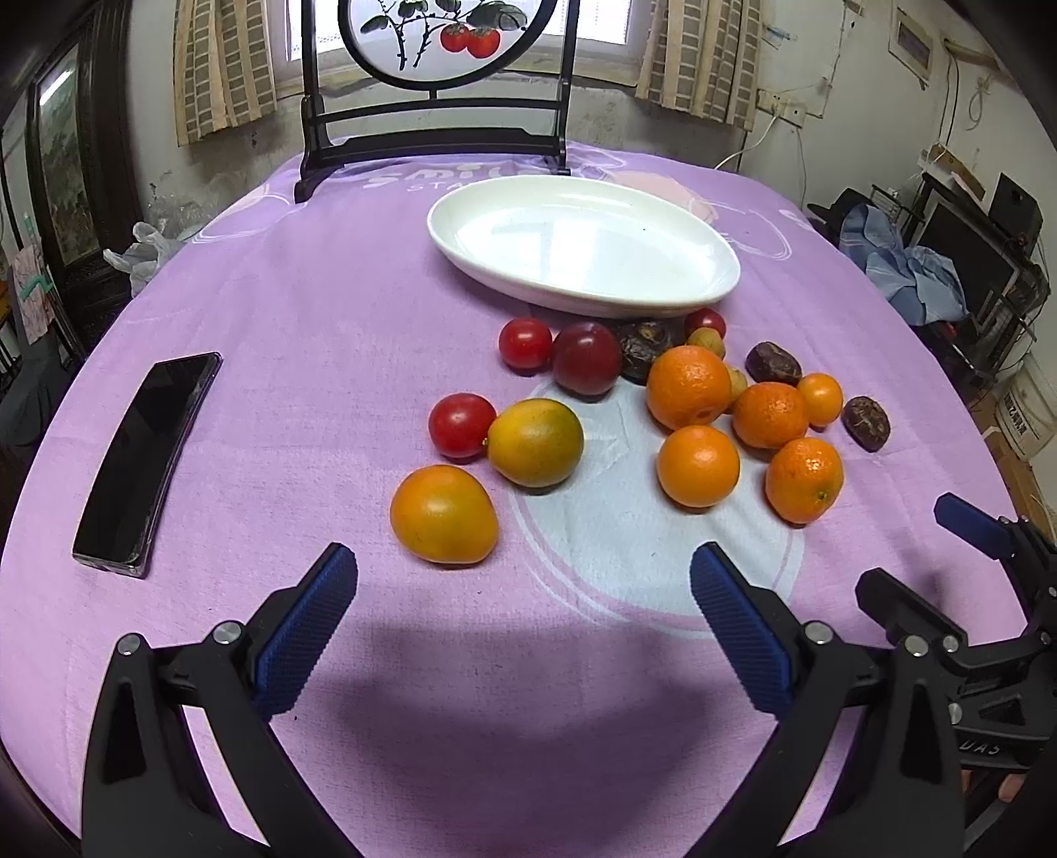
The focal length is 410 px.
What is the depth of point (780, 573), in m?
0.158
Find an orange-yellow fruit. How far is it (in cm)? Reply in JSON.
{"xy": [805, 472], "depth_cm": 15.7}
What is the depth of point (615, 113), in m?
0.851
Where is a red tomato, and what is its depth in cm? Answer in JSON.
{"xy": [460, 421], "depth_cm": 17.3}
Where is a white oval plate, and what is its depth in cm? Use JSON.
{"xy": [559, 242], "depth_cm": 31.7}
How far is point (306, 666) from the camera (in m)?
0.071
